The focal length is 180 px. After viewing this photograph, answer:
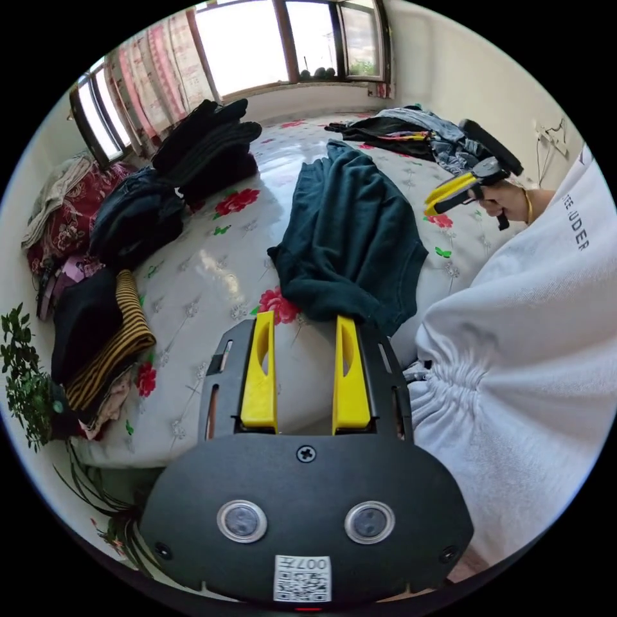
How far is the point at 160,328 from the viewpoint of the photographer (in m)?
0.328

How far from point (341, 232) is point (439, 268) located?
20.8 centimetres

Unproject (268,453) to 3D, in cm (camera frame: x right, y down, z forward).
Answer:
(-1.3, 4.3, 4.6)

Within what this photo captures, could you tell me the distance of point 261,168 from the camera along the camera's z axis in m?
0.576

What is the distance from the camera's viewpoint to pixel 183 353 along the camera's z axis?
0.296 meters

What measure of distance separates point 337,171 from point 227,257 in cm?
38.7

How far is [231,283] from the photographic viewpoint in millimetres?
347

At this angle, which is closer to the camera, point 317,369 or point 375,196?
point 317,369

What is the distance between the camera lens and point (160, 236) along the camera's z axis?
1.463 ft

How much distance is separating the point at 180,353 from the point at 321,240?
352 mm

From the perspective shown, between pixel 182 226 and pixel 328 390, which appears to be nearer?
pixel 328 390

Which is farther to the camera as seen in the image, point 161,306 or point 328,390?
point 161,306

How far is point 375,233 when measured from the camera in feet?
1.097

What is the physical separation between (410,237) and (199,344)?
0.474 meters

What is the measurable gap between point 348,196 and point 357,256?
0.180 m

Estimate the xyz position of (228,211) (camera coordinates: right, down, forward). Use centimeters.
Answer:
(-24.5, -30.8, 46.3)

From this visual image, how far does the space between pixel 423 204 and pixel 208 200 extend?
709mm

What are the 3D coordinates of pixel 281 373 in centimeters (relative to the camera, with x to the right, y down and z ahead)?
(-4.2, 8.7, 25.8)

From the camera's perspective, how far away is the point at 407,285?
28.8 cm

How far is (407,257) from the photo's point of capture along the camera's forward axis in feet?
1.019

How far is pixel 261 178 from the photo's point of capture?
53.4 cm
